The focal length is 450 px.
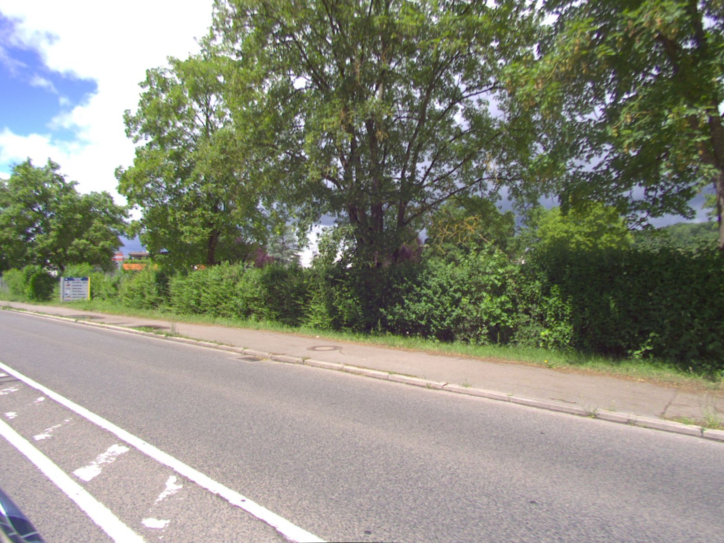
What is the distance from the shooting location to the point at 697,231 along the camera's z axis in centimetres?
849

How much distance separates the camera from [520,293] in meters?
9.83

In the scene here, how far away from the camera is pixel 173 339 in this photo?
39.4ft

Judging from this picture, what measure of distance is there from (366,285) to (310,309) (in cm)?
232

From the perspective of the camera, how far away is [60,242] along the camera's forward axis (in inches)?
1218

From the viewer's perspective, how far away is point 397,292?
1174cm

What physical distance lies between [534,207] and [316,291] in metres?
8.21

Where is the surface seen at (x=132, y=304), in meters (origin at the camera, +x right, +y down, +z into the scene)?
(-11.12, 1.56, 21.58)

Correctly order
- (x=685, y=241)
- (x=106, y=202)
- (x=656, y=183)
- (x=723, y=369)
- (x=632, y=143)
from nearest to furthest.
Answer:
(x=632, y=143)
(x=723, y=369)
(x=685, y=241)
(x=656, y=183)
(x=106, y=202)

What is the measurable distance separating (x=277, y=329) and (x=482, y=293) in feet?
20.1

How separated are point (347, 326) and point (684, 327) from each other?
311 inches

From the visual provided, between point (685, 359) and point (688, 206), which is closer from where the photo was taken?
point (685, 359)

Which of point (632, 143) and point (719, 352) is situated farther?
point (719, 352)

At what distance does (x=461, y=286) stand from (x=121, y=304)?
20.0 metres

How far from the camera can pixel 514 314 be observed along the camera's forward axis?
32.4 ft

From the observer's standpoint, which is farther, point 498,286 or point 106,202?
point 106,202

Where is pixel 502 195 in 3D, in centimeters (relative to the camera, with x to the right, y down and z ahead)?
(476, -251, 1544)

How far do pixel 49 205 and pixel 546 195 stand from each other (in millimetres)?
32576

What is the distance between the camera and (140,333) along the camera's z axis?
13377 mm

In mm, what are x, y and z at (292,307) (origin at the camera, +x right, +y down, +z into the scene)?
(-2248, 1127, 14469)

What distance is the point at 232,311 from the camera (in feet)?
55.3

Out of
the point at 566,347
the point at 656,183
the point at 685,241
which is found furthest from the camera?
the point at 656,183

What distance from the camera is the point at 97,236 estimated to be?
3132cm
